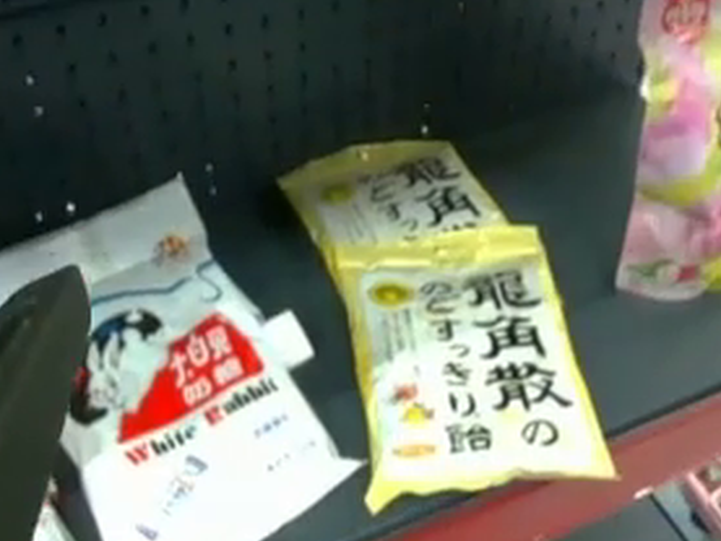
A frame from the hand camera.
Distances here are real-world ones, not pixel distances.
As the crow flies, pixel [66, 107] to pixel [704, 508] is 70.3 centimetres.
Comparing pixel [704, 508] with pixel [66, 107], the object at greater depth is pixel [704, 508].
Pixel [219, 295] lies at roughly 47.8 centimetres from the camera.
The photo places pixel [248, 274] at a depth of 55.8 centimetres.
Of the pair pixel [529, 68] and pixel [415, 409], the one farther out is pixel [529, 68].
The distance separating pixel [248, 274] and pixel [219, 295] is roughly 8.1 centimetres.
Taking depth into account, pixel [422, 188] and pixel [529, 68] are 14.8 centimetres apart.
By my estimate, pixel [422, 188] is 59.1 centimetres from the camera.
